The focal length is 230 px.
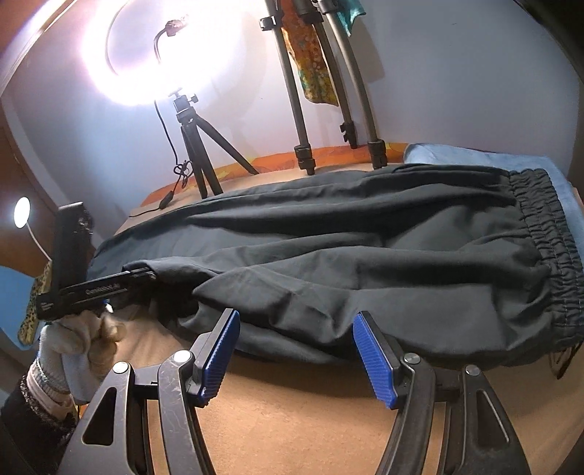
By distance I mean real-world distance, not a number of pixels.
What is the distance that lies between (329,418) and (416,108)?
42.6 centimetres

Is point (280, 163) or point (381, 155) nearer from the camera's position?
point (381, 155)

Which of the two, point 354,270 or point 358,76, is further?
point 358,76

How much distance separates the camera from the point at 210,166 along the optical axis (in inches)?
13.46

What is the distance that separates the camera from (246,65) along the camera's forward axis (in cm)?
30.0

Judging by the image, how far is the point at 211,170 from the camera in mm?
345

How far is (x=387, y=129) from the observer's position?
0.33 metres

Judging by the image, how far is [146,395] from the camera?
0.06 m

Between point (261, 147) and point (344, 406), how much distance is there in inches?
18.60

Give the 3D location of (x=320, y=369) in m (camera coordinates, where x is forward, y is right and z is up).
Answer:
(0.159, 0.021, -0.092)

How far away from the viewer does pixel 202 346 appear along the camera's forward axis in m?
0.08

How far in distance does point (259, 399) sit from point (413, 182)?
0.752ft

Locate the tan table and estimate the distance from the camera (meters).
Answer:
(292, 420), 0.137 meters

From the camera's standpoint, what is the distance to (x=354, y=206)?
0.19m

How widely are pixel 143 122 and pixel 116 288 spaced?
0.58 metres

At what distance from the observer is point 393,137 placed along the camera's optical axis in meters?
0.34

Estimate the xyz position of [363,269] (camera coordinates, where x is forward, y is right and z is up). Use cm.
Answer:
(15.1, 4.8, -1.2)

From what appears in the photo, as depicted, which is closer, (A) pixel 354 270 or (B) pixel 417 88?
(A) pixel 354 270
